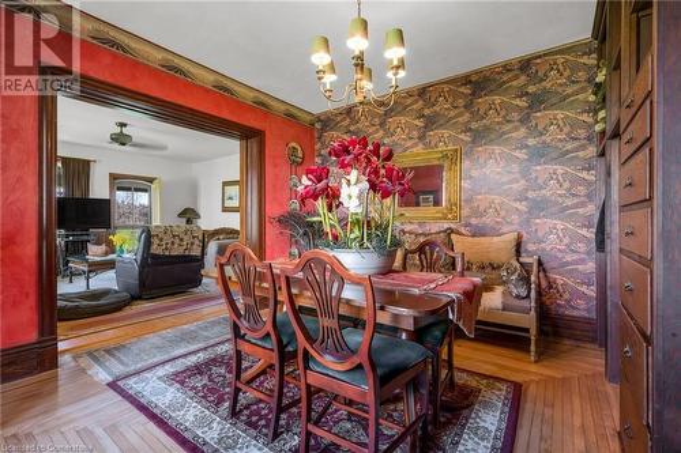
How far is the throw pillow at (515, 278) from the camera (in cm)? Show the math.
Endpoints: (515, 258), (515, 297)
Real span ~ 32.4 cm
Span in the image = 297 - 258 = 39 px
Focal length ~ 330 px
Distance from the camera = focal length * real span / span in the image = 330 * 32.4 / 39 = 274.2 cm
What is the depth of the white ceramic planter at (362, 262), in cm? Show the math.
Endpoints: (328, 251), (396, 253)
Real span ~ 36.7 cm
Span in the image = sqrt((396 - 328)**2 + (253 - 251)**2) = 68 px
Distance from the camera = focal length * real span / span in the image = 330 * 36.7 / 68 = 178.1 cm
